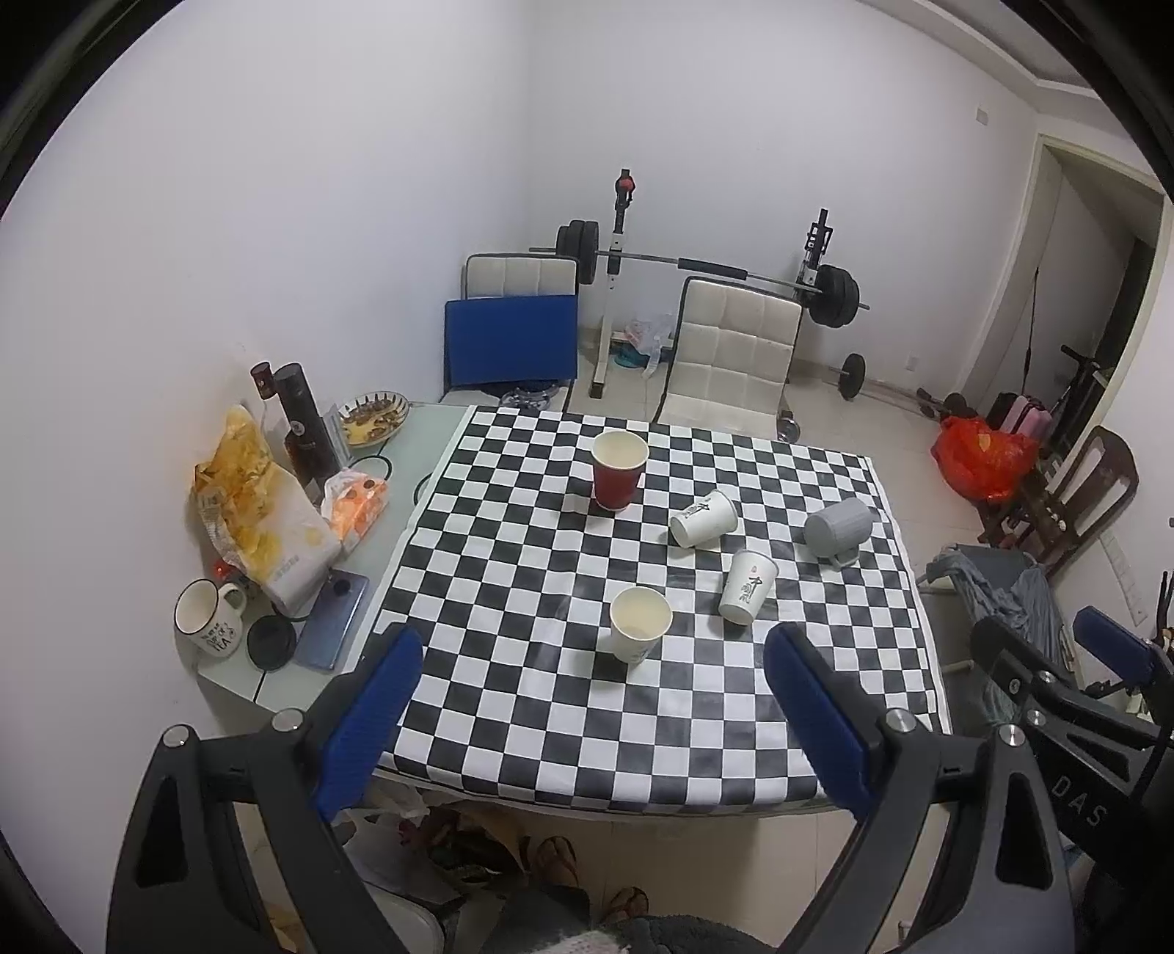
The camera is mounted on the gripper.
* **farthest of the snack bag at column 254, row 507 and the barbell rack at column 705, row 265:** barbell rack
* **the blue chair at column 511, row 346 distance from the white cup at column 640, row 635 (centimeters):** 118.6
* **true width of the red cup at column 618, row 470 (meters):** 0.075
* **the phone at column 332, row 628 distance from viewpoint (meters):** 0.547
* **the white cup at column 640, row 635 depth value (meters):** 0.502
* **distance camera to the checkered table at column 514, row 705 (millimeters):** 509
